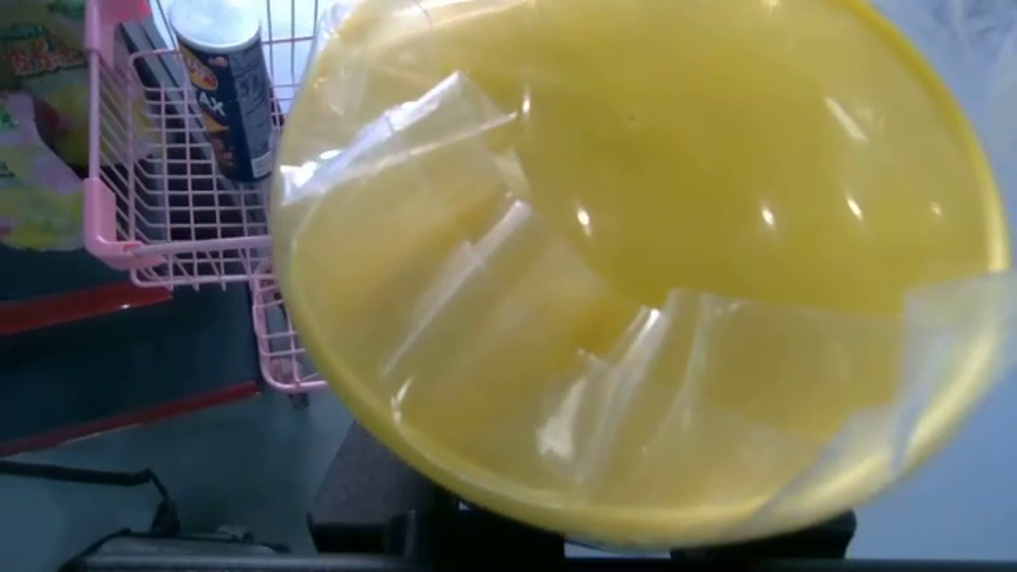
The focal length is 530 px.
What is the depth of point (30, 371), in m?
0.932
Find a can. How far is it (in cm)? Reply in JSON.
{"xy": [216, 24], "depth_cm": 43.9}
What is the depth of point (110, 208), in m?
0.457
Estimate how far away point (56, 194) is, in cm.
56.4
